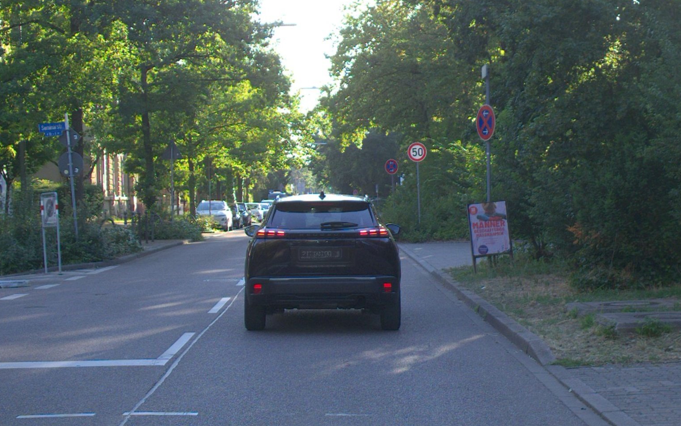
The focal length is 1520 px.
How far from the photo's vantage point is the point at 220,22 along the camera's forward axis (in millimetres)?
37387

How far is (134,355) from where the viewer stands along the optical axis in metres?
14.9

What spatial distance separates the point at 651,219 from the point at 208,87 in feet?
126

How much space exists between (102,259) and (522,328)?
814 inches

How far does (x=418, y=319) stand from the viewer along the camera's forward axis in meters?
19.1

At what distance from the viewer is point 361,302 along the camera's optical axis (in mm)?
16232

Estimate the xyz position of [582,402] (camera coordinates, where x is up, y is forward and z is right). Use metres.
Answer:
(-1.43, 11.62, 1.85)

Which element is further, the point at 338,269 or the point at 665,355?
the point at 338,269

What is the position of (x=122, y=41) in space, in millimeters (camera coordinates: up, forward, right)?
(4073, 36573, -5235)

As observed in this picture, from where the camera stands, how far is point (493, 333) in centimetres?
1719

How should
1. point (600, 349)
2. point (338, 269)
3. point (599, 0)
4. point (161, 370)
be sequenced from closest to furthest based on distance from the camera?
point (161, 370)
point (600, 349)
point (338, 269)
point (599, 0)

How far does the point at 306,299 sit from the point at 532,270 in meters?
8.05

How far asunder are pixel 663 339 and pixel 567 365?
4.81 feet

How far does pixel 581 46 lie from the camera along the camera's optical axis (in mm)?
20282

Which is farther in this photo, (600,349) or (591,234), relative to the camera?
(591,234)

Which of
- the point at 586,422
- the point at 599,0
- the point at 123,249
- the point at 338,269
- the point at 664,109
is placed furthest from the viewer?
the point at 123,249

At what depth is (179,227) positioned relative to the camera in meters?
55.1

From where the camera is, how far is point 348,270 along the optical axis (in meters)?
16.3

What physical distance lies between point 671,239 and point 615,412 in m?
9.23

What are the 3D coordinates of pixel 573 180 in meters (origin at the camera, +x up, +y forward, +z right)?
(0.51, 24.20, 3.70)

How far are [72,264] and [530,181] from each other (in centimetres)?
1087

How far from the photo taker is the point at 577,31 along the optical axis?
67.2ft

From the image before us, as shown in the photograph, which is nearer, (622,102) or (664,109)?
(664,109)
